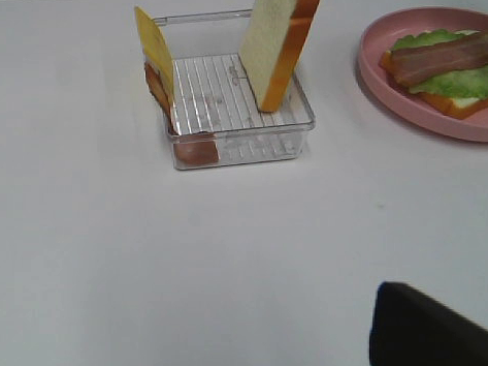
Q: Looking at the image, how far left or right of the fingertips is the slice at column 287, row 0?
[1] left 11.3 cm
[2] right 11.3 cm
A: 2
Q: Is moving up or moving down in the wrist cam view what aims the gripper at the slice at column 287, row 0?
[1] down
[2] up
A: 2
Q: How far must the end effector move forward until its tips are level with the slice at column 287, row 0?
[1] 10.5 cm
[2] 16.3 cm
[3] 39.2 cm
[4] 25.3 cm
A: 3
